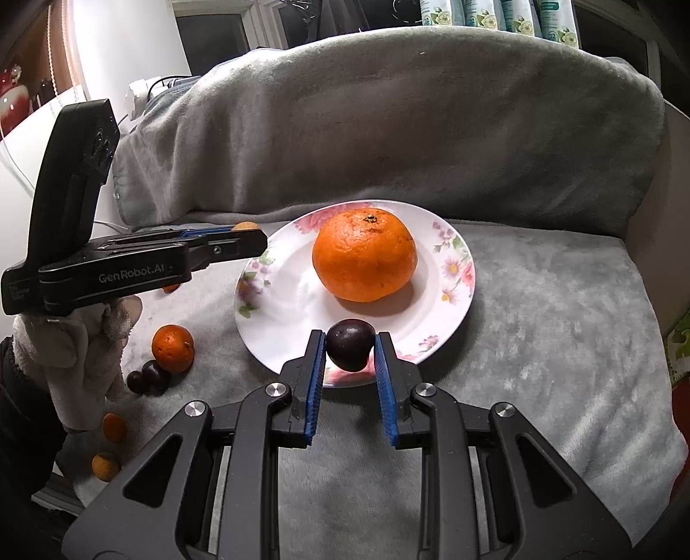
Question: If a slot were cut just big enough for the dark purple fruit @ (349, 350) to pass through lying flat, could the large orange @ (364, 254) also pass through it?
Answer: No.

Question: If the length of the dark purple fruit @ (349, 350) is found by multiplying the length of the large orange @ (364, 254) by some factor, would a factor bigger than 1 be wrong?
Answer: Yes.

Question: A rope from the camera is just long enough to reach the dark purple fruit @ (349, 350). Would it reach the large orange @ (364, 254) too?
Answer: No.

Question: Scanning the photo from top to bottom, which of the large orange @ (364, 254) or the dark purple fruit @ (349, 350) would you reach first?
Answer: The large orange.

